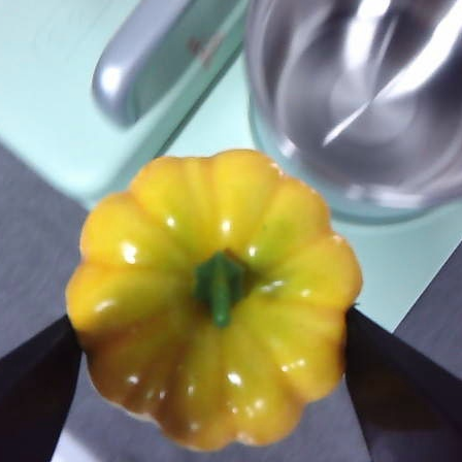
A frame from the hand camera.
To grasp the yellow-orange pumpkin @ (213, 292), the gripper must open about 6.8 cm.
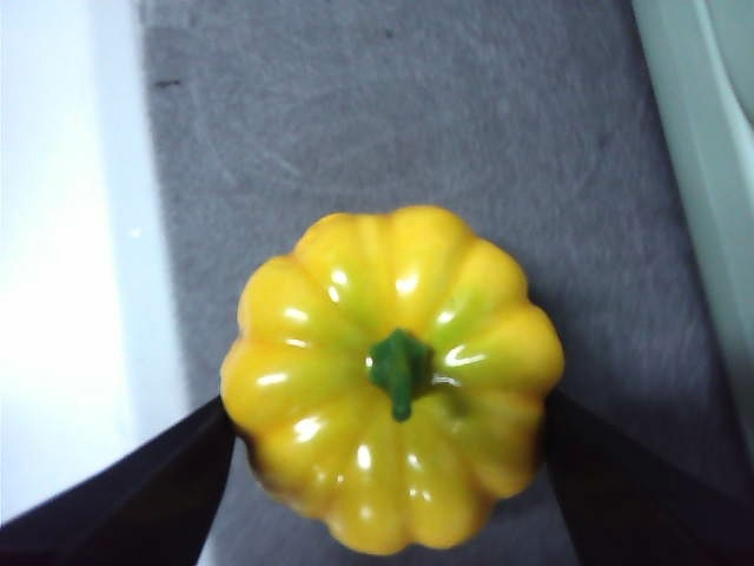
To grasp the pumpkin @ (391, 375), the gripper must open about 6.7 cm.
